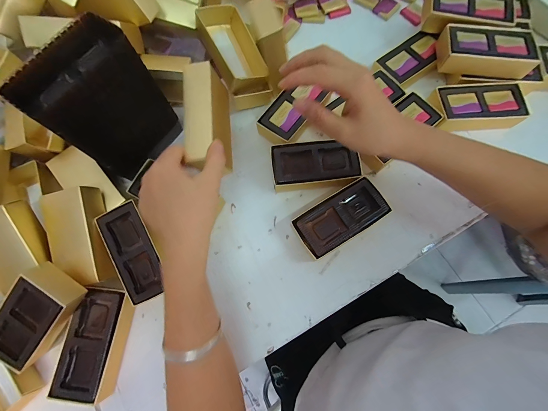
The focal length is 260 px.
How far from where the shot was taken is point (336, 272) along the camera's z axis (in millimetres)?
332

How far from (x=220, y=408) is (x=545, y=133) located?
0.542 m

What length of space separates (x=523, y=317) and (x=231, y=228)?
2.637 ft

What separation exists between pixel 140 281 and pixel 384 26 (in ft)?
1.798

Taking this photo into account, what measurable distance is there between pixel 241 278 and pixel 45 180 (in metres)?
0.288

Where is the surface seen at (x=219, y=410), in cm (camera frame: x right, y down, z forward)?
(-4.9, 18.3, 23.1)

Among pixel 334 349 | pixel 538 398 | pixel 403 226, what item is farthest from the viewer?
pixel 334 349

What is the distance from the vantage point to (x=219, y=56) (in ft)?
1.129

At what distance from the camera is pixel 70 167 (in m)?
0.350

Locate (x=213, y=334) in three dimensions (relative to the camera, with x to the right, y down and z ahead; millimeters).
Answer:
(-58, 124, 248)

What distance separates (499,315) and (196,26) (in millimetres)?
1283

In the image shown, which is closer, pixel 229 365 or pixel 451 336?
pixel 229 365

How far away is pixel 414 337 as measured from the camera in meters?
0.315

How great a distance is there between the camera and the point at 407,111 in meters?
0.362

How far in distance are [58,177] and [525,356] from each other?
53.6 centimetres

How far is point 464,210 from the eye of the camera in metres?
0.349

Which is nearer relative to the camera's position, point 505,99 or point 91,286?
point 91,286

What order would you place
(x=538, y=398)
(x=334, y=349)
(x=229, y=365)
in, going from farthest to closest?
(x=334, y=349)
(x=229, y=365)
(x=538, y=398)

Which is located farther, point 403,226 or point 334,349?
point 334,349

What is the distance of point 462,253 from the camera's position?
3.308 ft

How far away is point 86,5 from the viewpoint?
1.000ft

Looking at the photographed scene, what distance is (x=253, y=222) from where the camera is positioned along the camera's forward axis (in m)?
0.355

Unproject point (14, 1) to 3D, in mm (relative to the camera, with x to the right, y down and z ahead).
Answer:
(-311, -244, 309)
